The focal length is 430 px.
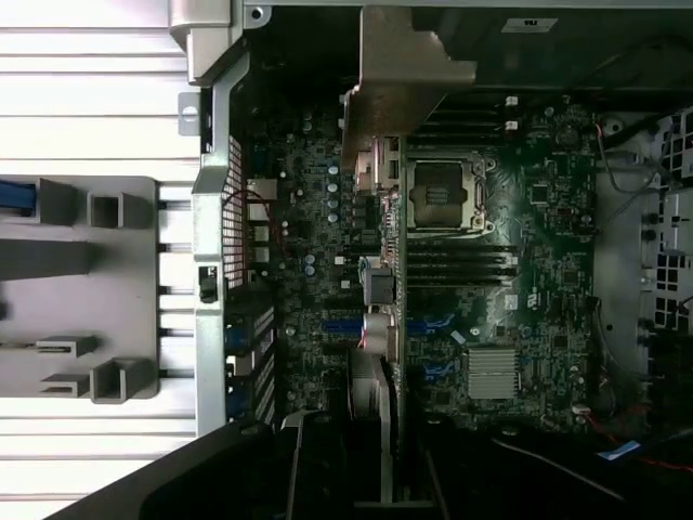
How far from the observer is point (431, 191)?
0.374m

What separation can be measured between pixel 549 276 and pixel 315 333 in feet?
0.709

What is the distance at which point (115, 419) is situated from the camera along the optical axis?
15.97 inches

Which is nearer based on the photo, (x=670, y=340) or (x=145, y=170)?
(x=670, y=340)

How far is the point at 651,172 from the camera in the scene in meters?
0.387

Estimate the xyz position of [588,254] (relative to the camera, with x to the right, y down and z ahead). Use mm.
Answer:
(219, -10, 381)

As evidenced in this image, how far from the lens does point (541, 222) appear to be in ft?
1.244

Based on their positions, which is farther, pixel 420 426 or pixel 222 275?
pixel 222 275

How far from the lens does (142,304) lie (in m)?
0.395

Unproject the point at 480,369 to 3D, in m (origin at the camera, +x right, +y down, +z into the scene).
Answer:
(0.120, 0.093, 0.380)

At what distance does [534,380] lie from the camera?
0.385m

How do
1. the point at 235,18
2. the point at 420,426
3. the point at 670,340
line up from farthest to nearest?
the point at 670,340 → the point at 235,18 → the point at 420,426

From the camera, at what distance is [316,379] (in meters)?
0.384

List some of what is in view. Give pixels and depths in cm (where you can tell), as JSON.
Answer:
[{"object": "processor socket", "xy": [442, 195], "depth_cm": 37.5}, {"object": "motherboard", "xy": [540, 283], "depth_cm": 38.1}, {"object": "gpu", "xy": [388, 291]}]

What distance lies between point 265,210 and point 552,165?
25.5cm

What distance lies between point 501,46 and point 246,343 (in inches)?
10.56

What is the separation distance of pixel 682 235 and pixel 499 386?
0.183 meters

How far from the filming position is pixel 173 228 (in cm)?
39.7
